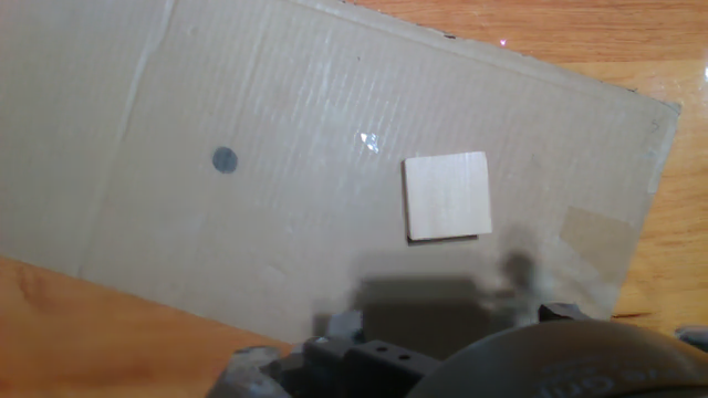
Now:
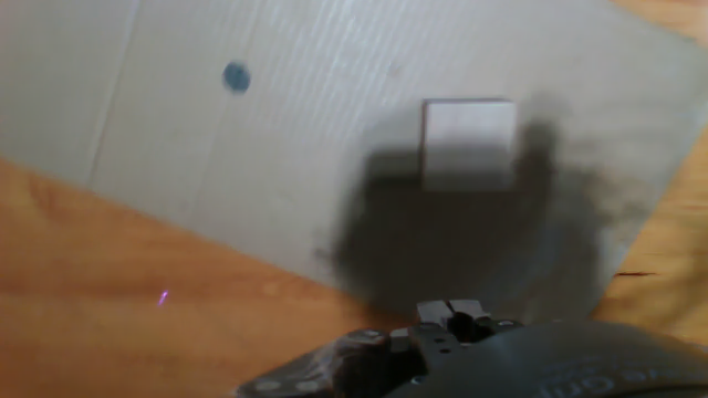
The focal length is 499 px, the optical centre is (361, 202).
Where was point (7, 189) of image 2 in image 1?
out of view
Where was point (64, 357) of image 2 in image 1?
out of view
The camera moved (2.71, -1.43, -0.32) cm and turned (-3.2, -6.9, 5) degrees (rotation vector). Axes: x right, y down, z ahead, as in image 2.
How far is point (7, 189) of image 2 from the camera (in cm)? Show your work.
In image 1: out of view, so can't triangulate
Depth ≈ 42.3 cm
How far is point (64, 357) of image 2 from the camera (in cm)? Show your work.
In image 1: out of view, so can't triangulate
Depth ≈ 46.1 cm
